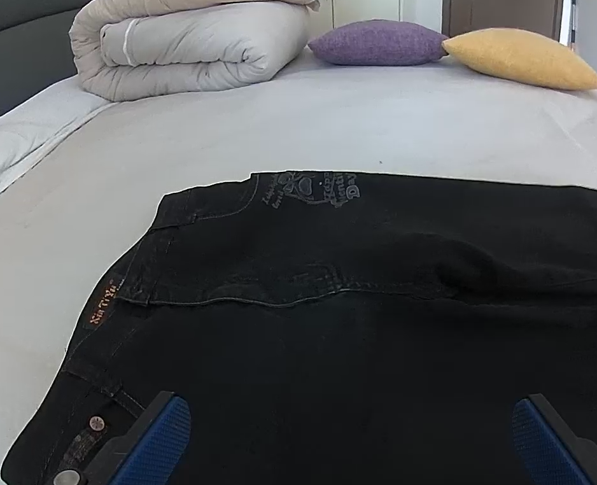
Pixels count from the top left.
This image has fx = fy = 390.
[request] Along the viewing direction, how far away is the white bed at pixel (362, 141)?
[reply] Close to 61.2 cm.
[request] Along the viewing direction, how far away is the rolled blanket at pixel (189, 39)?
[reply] Close to 94.0 cm.
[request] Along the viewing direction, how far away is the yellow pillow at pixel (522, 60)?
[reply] Close to 86.6 cm.
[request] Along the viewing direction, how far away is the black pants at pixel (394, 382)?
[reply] Close to 25.0 cm.
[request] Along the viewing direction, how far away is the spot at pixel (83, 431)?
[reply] Close to 22.8 cm.
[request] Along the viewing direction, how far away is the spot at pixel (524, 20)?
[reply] Close to 199.5 cm.
